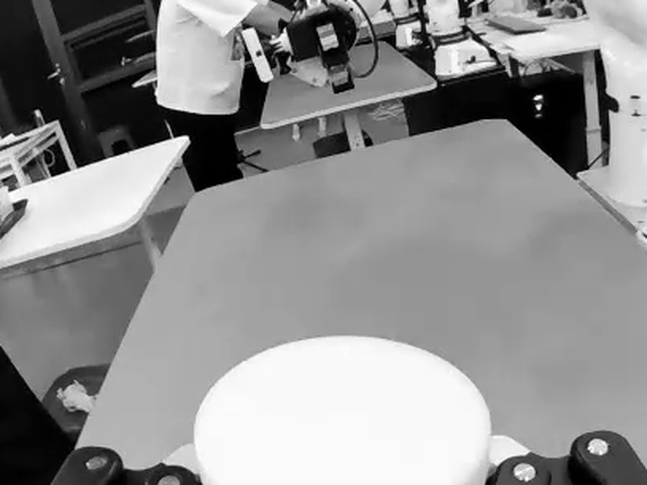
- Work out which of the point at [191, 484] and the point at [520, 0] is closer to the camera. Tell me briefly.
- The point at [191, 484] is closer to the camera.
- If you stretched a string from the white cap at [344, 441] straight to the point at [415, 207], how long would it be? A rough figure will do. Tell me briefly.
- Around 68 cm, point to point.
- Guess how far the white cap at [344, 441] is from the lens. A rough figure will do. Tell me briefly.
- Maybe 10 cm.
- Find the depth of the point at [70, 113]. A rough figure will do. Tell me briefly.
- 444 cm.
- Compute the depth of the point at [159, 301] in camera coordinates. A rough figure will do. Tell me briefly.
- Its depth is about 71 cm.
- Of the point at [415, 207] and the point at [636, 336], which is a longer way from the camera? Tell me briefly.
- I think the point at [415, 207].
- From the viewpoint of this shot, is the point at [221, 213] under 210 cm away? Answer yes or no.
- Yes.
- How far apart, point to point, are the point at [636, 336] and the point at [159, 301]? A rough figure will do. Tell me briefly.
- Straight line: 55 cm.
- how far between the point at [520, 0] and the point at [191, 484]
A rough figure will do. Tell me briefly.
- Just about 317 cm.
